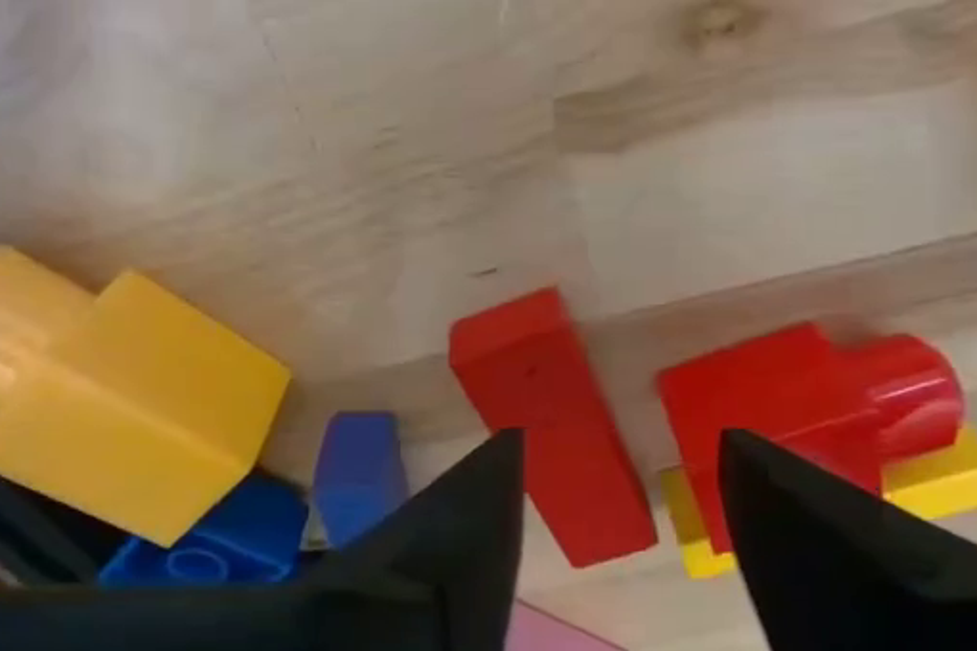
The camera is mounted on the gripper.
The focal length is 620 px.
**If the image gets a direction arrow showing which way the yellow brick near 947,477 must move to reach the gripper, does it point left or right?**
left

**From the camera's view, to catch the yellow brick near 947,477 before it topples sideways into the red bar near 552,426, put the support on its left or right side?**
left

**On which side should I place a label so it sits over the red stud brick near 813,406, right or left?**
right

